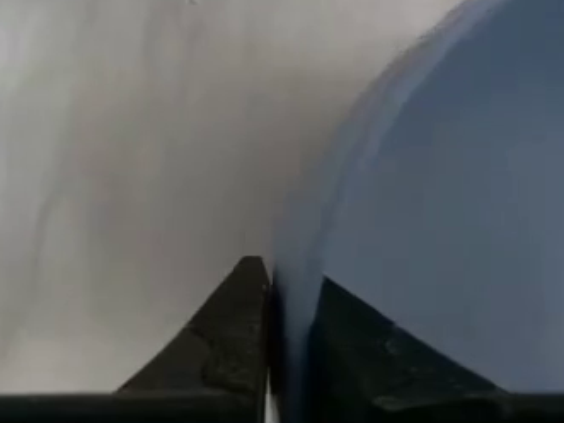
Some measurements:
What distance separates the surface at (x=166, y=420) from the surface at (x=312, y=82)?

Around 5.6 inches, point to point.

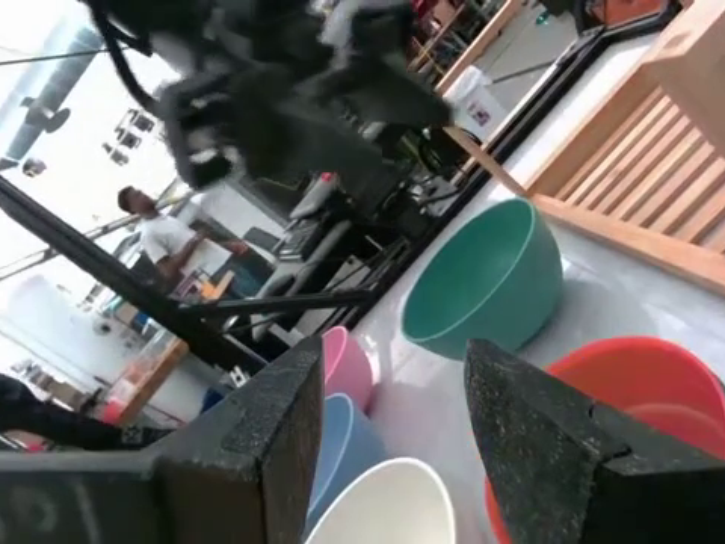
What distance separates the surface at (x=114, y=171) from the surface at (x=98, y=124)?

Around 14.5 inches, point to point.

